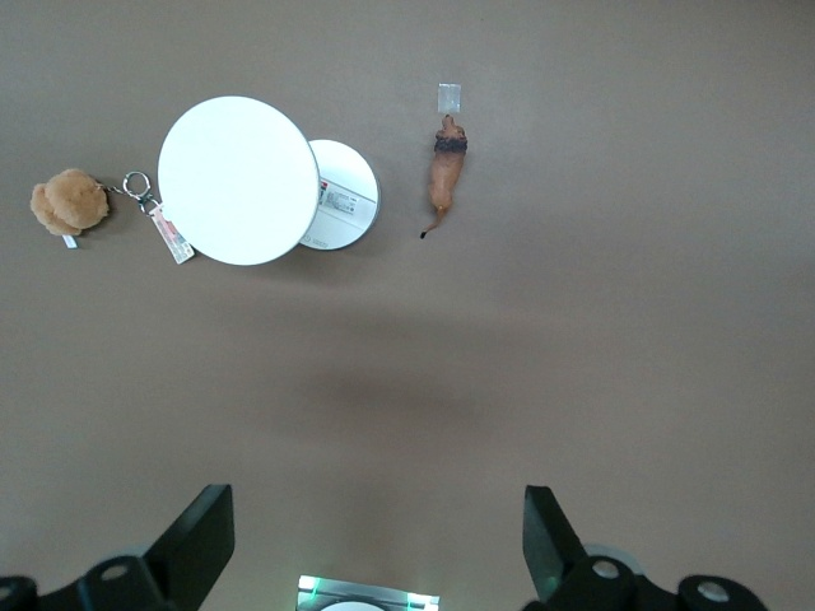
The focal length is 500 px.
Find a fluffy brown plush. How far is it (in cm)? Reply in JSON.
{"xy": [69, 204], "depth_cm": 52.8}
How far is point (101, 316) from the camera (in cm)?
60.0
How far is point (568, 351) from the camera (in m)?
0.599
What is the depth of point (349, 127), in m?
0.548
